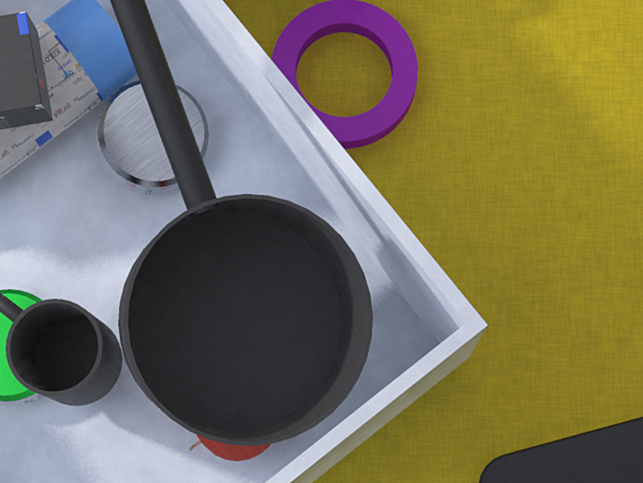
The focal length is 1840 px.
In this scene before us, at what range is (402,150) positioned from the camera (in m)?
1.447

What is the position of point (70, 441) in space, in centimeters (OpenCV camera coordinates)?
(-19.1, 15.2, 140.1)

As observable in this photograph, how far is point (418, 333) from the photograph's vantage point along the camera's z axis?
1416 mm

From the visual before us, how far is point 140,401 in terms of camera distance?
4.616ft

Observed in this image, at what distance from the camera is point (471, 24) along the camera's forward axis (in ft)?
4.813

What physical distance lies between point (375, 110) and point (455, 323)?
8.51 inches

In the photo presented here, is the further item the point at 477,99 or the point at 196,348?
the point at 477,99

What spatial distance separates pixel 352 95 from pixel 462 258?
0.156 meters

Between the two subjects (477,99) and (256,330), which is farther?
(477,99)

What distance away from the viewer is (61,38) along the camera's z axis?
138.4cm

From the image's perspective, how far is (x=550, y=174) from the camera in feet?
4.736

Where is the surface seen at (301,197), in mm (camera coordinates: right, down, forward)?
(-15, -34, 1437)

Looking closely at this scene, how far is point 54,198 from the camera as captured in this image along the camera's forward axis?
1438mm

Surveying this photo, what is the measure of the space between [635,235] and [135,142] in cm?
39.3

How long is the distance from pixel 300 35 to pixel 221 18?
0.522 ft

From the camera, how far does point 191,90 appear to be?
1.454m
